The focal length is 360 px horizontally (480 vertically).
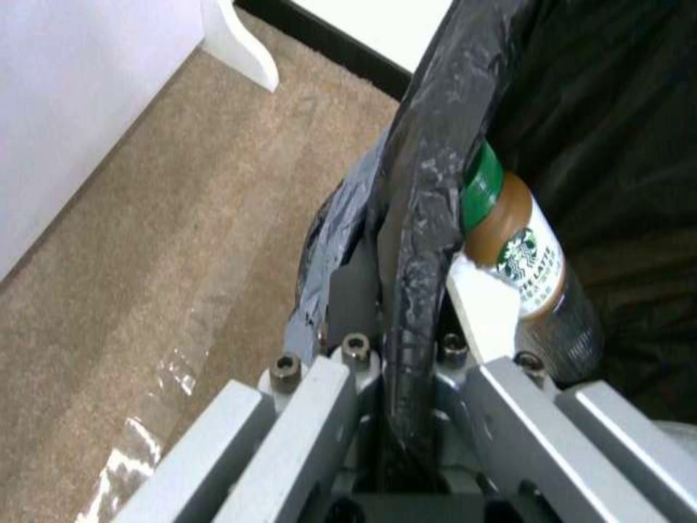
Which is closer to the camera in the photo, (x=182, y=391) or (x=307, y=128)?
(x=182, y=391)

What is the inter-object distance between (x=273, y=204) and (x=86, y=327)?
0.263 metres

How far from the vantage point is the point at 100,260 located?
17.76 inches

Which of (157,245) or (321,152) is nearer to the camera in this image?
(157,245)

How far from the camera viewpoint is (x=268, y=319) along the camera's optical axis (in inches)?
18.72

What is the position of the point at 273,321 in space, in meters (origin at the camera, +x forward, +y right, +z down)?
(0.476, -0.101, 0.062)

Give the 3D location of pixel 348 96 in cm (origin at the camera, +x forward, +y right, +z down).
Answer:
(64.8, -0.1, -22.4)

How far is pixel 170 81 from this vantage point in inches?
22.08

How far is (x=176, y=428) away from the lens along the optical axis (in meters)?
0.407

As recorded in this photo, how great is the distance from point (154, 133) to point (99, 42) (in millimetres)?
122

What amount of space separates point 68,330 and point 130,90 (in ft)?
0.822

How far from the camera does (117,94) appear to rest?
47.0 centimetres

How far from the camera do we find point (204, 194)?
1.699ft

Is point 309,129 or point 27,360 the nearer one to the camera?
point 27,360

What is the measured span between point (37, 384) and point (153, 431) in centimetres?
13.2

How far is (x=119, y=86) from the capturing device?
0.467 meters

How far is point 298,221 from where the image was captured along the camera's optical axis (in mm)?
537
